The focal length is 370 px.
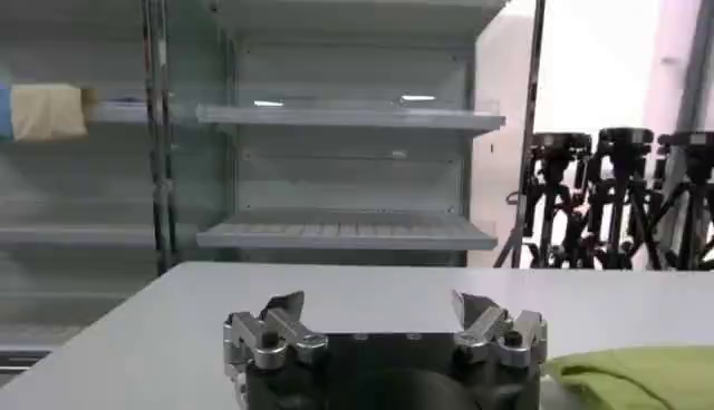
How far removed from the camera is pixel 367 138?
1423 millimetres

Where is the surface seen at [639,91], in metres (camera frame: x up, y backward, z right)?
(0.535, -1.656, 1.279)

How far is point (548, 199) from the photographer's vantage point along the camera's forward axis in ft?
4.075

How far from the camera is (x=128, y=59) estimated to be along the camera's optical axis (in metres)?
1.373

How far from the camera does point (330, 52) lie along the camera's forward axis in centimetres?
139.2

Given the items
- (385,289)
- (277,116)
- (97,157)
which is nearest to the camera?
(385,289)

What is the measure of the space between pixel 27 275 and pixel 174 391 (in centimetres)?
162.0

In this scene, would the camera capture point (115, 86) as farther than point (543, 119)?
No

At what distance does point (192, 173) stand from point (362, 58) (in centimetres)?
75.5

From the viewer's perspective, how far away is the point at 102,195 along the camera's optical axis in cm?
142.8

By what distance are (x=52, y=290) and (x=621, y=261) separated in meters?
2.179

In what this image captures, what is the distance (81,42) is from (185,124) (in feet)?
2.413

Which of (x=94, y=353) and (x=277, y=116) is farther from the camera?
(x=277, y=116)

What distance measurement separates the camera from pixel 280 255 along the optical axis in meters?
1.453

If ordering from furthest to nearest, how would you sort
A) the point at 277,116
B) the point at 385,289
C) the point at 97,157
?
the point at 97,157, the point at 277,116, the point at 385,289

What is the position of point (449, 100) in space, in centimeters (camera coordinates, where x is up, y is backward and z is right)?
(42.6, -143.7, 35.5)

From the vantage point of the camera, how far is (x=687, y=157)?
129.7 cm

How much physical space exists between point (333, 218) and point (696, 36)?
1793 millimetres

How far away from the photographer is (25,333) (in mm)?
1223

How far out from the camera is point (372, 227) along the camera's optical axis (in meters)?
1.220

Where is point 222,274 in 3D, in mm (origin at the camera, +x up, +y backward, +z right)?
(-108, -609, -225)

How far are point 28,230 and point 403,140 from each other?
125.3 cm

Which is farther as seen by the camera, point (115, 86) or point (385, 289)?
point (115, 86)
